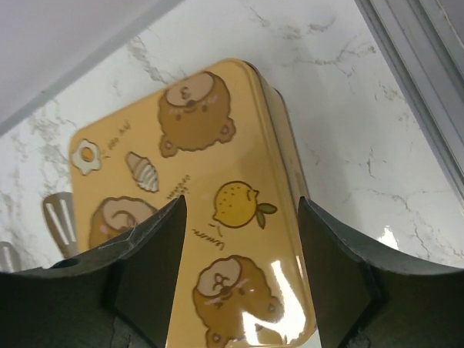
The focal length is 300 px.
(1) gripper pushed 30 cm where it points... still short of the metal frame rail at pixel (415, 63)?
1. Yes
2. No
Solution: 2.
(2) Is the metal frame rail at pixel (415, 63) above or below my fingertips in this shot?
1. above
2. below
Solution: 1.
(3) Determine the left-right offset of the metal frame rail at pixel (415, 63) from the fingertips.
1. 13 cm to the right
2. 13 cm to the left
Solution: 1.
